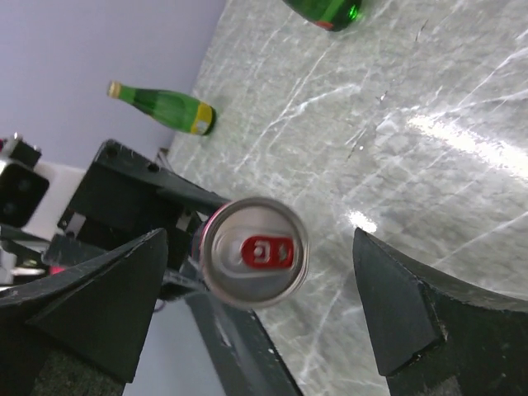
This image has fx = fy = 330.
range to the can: 15.0 cm
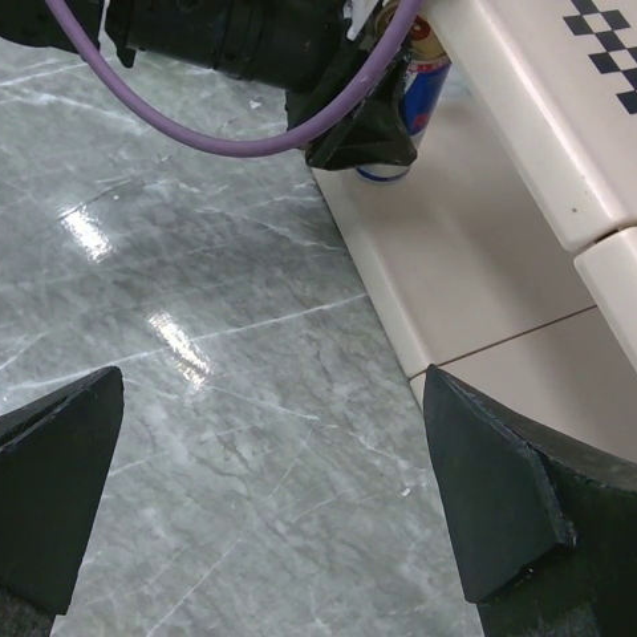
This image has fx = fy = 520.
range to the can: 31.6 cm
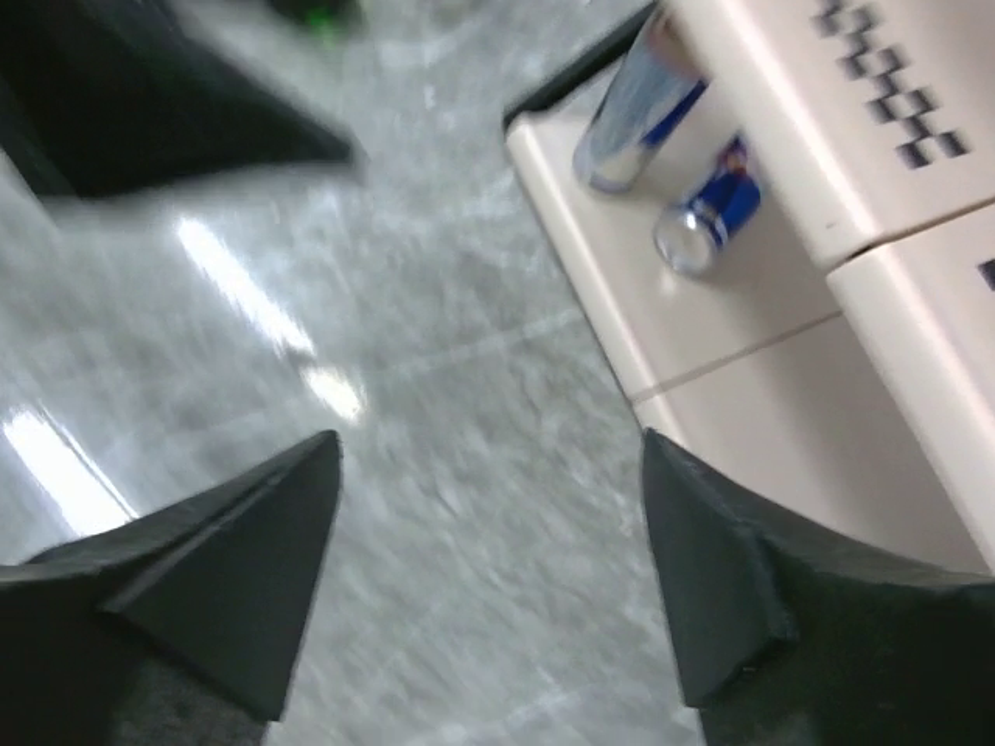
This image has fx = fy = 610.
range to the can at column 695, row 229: 43.4 cm
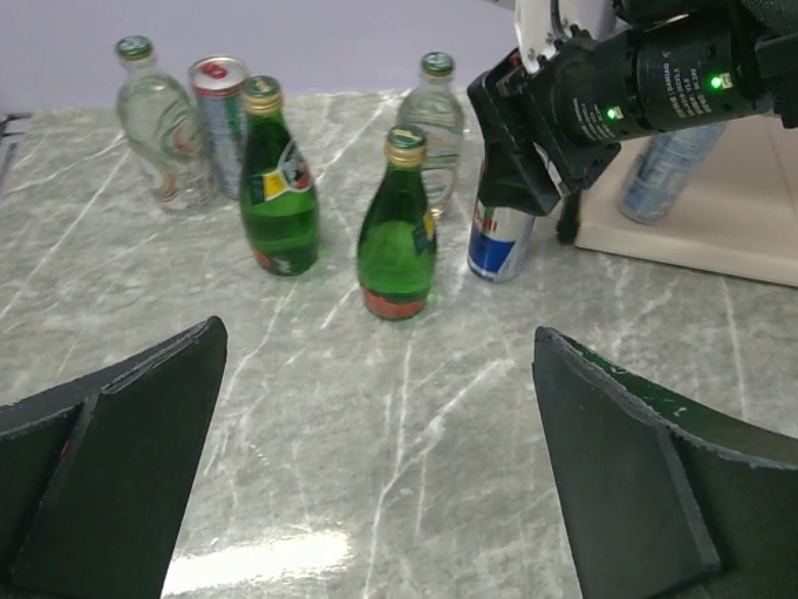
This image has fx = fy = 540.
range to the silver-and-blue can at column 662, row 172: 48.5 cm
